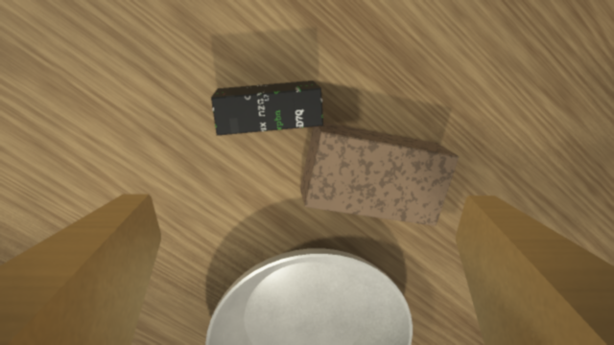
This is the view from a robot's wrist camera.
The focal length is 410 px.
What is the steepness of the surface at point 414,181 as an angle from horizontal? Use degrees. 0 degrees.
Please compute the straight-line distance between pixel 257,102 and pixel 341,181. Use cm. 6.7 centimetres.
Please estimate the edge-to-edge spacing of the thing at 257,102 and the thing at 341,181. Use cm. 0.4 centimetres.
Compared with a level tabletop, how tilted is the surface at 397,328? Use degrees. 59 degrees.
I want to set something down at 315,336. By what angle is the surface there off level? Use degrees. 0 degrees.
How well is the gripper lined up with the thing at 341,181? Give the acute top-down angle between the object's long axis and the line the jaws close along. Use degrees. 12 degrees.
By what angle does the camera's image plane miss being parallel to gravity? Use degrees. 70 degrees.
